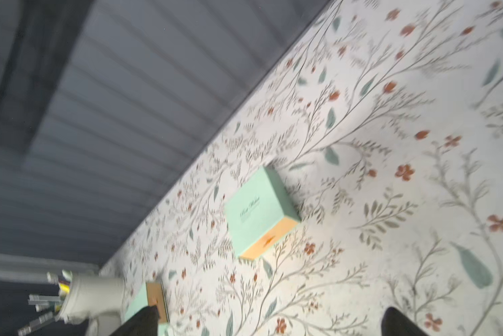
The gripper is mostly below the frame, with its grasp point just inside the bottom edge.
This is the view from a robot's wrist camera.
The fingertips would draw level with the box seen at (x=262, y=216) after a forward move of 19 cm.
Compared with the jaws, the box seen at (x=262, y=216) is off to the left.
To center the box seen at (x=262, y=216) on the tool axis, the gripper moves 1 cm left and 7 cm down.
